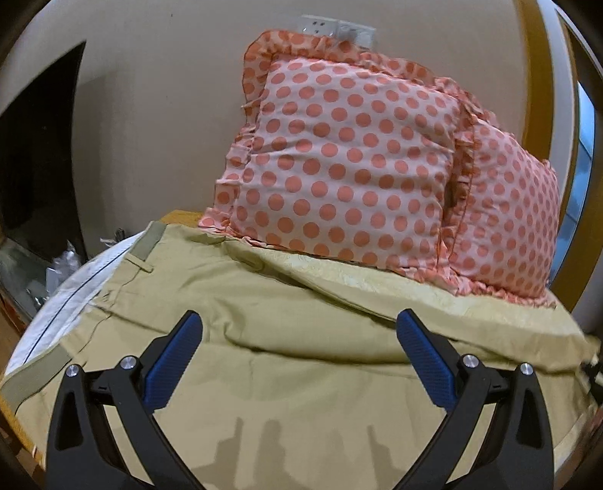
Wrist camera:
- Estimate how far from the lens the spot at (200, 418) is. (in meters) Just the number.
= 0.143
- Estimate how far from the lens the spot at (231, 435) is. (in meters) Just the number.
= 0.136
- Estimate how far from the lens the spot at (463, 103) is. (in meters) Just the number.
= 0.381
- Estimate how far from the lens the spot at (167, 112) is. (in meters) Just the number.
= 0.462
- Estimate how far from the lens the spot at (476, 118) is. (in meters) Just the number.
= 0.386
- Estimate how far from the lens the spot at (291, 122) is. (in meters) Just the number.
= 0.377
